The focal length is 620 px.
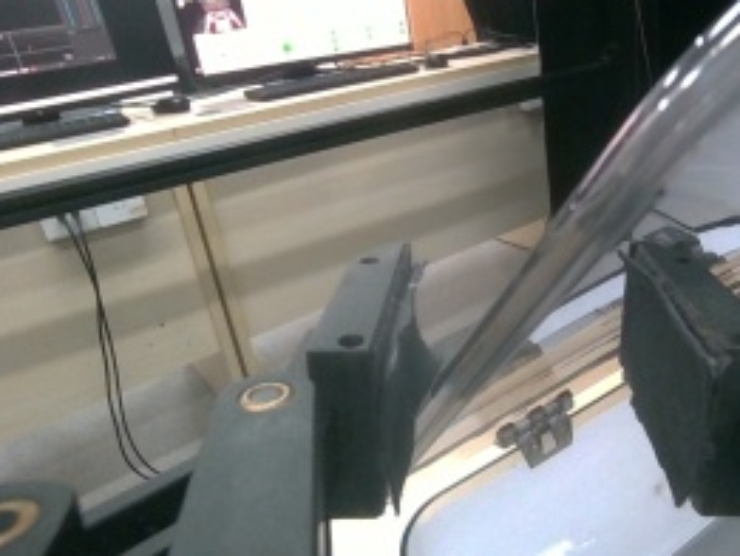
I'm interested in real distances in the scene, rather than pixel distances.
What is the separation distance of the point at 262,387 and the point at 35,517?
0.025 m

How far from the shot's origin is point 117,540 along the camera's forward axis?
0.224ft

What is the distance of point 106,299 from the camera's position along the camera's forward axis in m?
1.262

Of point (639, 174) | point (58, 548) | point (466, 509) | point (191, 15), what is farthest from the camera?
point (191, 15)

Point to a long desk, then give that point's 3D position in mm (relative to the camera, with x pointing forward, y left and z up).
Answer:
[211,140], at (987, 240, 213)

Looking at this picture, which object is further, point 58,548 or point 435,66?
point 435,66

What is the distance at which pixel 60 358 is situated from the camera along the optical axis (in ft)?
4.115

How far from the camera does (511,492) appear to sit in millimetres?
189

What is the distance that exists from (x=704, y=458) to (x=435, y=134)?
151.8 cm

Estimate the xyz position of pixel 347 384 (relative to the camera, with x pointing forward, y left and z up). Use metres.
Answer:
(0.077, 0.002, -0.013)

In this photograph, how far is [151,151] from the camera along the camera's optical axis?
97.5 centimetres

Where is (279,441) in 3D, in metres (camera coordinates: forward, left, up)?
(0.067, 0.009, -0.017)

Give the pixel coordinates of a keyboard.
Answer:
(327, 80)

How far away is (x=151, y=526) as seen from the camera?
0.230ft

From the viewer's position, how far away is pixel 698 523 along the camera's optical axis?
251mm

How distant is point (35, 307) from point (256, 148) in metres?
0.553

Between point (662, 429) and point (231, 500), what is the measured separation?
0.059 metres

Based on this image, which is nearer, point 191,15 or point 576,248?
point 576,248

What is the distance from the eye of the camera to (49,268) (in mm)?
1197
